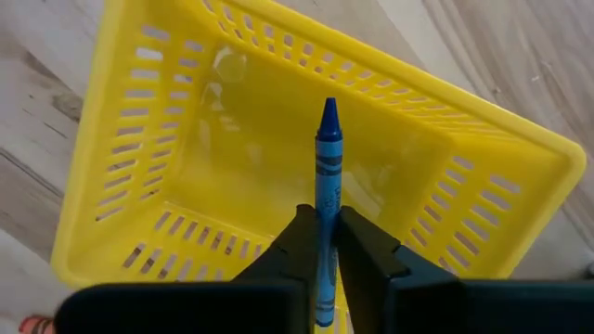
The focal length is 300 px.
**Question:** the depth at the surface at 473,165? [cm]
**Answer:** 13.4 centimeters.

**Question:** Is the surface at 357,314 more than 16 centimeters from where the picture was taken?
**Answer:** No.

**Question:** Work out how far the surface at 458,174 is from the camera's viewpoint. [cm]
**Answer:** 14.1 centimeters.

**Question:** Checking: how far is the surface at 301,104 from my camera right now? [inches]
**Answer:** 5.7 inches.

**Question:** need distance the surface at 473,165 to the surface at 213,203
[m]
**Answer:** 0.128 meters.

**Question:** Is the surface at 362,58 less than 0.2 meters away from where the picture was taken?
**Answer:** Yes.

